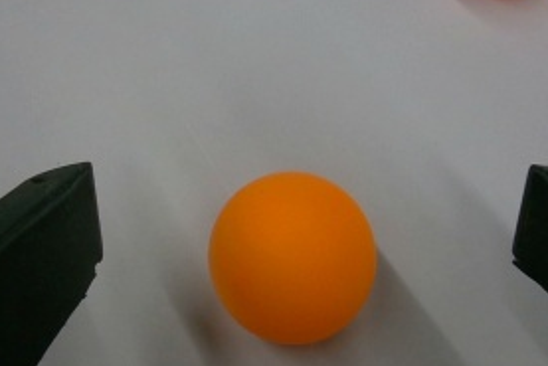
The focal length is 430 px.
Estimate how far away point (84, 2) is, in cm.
16.8
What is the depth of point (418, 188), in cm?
13.7
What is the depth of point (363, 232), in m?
0.095
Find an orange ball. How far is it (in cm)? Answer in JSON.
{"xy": [293, 246], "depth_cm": 8.7}
